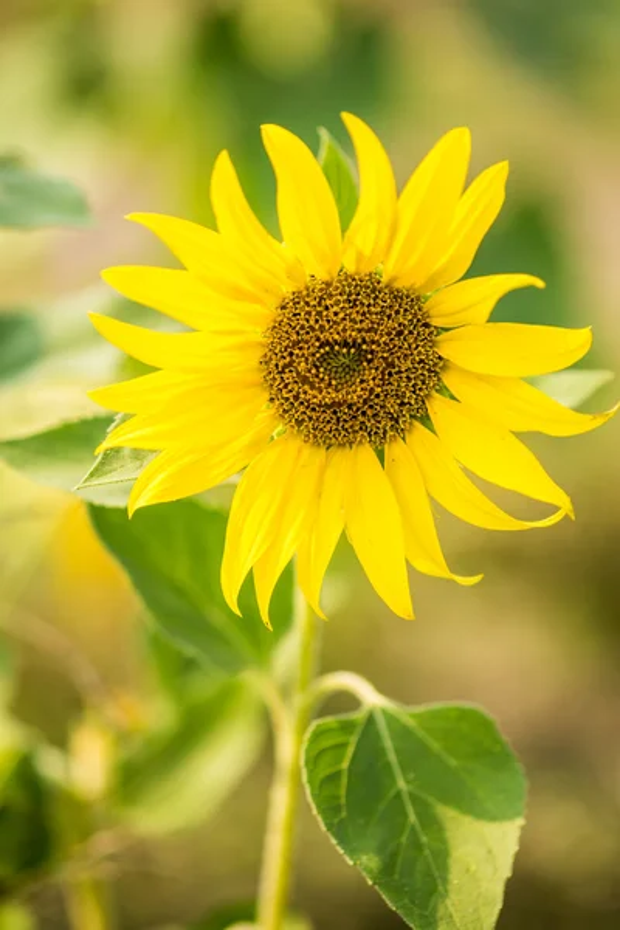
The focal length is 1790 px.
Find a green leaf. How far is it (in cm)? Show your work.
Pixel: (420, 808)
Opposite edges: (349, 715), (498, 913)
Apparent span = √((498 − 349)² + (913 − 715)²) = 248 px
Physical span ≈ 7.0 cm
Depth = focal length × physical span / apparent span = 1790 × 7.0 / 248 = 50.5 cm
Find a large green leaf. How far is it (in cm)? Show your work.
Pixel: (192, 582)
Opposite edges: (104, 507), (267, 661)
Apparent span = √((267 − 104)² + (661 − 507)²) = 224 px
Physical span ≈ 7.1 cm
Depth = focal length × physical span / apparent span = 1790 × 7.1 / 224 = 56.7 cm
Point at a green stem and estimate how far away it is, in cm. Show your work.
Pixel: (285, 780)
Opposite edges: (267, 929), (304, 600)
Apparent span = √((304 − 267)² + (929 − 600)²) = 331 px
Physical span ≈ 10.0 cm
Depth = focal length × physical span / apparent span = 1790 × 10.0 / 331 = 54.1 cm
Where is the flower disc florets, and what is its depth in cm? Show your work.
Pixel: (351, 360)
Opposite edges: (270, 396), (433, 327)
Apparent span = √((433 − 270)² + (396 − 327)²) = 177 px
Physical span ≈ 4.9 cm
Depth = focal length × physical span / apparent span = 1790 × 4.9 / 177 = 49.6 cm
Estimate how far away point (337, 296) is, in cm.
48.9
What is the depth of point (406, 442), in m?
0.498
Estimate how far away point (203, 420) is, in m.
0.476
